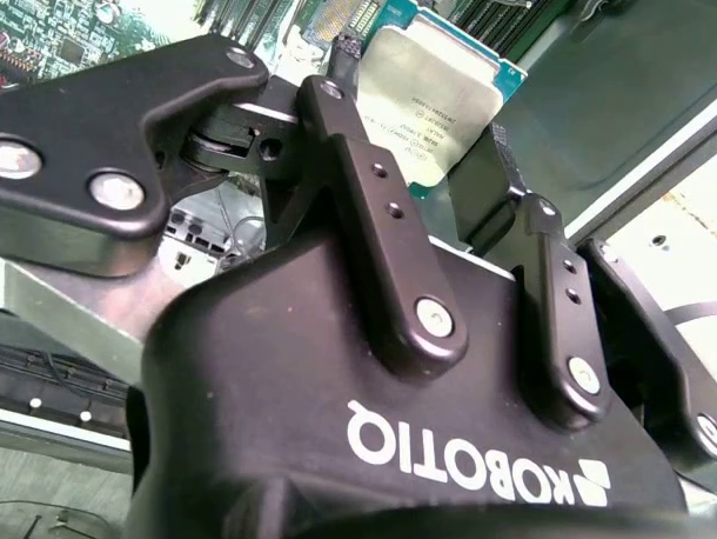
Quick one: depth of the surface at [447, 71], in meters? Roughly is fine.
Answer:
Roughly 0.12 m.
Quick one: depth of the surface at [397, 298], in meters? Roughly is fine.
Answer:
Roughly 0.06 m.
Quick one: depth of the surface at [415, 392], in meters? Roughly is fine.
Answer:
Roughly 0.06 m.
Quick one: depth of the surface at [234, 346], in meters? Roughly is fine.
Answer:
Roughly 0.05 m.
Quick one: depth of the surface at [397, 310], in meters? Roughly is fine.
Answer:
Roughly 0.06 m.
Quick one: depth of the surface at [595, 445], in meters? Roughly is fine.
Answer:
Roughly 0.07 m.
